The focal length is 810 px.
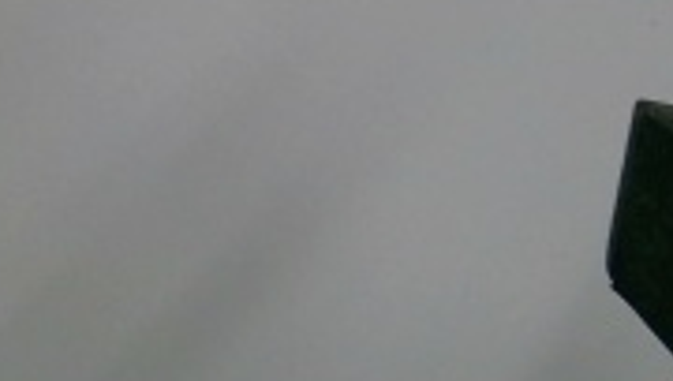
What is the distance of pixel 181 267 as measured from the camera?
0.18 meters

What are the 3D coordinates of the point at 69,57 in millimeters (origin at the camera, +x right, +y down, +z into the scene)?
(-69, -34, 200)

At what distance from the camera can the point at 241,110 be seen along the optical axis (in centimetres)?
20.0

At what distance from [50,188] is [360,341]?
7.9 cm

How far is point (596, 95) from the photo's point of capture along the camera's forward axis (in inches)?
8.28

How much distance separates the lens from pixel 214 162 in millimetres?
194

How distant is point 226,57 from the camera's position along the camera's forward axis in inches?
8.04

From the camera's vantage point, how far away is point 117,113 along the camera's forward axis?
196 mm

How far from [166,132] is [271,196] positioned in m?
0.03

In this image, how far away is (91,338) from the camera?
17.7cm

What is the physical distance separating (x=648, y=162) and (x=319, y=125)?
0.11 meters

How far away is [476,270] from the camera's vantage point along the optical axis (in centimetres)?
19.2

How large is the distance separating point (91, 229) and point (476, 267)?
0.09 meters

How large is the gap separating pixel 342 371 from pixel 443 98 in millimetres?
70

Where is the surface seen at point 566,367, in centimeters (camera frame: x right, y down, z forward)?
(4.6, 3.6, 18.7)

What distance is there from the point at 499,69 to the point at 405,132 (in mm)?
30

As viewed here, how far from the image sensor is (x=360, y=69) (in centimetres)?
20.7

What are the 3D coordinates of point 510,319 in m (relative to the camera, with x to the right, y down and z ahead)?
(0.036, 0.027, 0.190)
